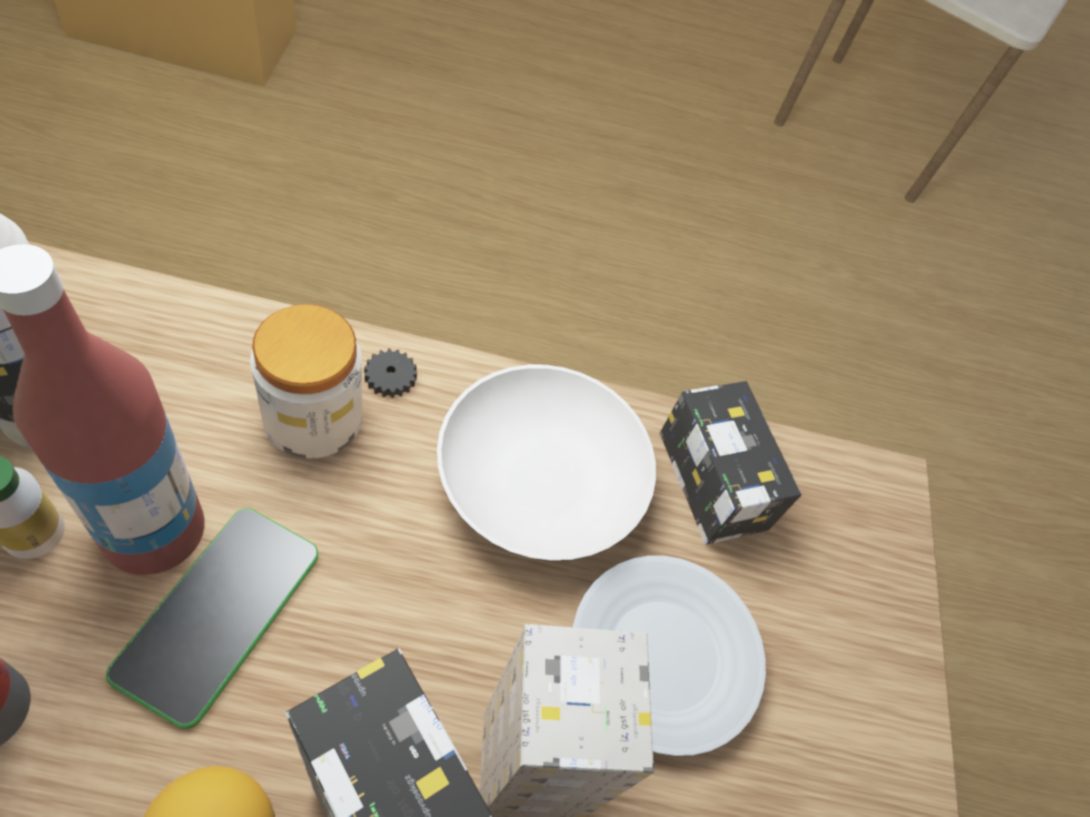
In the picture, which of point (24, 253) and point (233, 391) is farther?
point (233, 391)

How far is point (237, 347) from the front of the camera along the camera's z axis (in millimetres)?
758

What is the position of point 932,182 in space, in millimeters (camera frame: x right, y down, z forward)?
(987, -578, 2181)

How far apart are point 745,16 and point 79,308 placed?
2207mm

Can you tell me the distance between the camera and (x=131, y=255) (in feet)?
5.383

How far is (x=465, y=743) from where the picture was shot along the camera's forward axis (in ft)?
2.015

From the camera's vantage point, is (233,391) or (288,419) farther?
(233,391)

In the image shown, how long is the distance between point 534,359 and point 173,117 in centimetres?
96.7

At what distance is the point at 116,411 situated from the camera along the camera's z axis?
1.590 ft

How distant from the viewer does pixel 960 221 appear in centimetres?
211.5

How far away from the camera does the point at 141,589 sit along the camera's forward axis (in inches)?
24.91

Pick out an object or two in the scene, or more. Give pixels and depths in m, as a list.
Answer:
- bottle (97, 425): 0.480 m
- box (567, 723): 0.434 m

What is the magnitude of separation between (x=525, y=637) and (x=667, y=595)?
0.265m

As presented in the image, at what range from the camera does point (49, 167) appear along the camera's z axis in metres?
1.721

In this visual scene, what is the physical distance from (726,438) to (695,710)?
0.215m

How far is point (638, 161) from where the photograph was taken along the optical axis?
2.033 m

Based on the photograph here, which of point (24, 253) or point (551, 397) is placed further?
point (551, 397)

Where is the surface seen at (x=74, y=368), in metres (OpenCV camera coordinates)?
(-0.252, -0.022, 0.457)
